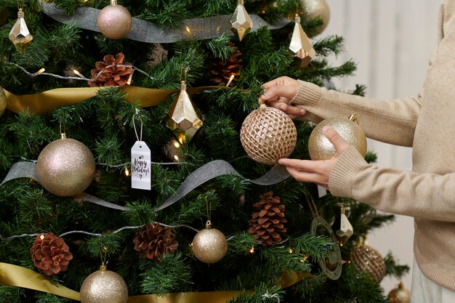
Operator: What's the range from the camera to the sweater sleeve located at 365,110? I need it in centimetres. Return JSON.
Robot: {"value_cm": 135.5}
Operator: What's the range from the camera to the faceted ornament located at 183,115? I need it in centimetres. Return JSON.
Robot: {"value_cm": 121.6}
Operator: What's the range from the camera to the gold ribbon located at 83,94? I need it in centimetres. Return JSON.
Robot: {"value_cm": 124.9}
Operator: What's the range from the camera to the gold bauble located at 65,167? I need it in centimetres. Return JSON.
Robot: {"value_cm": 120.6}
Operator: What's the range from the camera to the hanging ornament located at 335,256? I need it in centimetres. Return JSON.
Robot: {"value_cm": 134.8}
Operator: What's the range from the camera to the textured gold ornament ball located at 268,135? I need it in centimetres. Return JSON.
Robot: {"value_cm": 120.7}
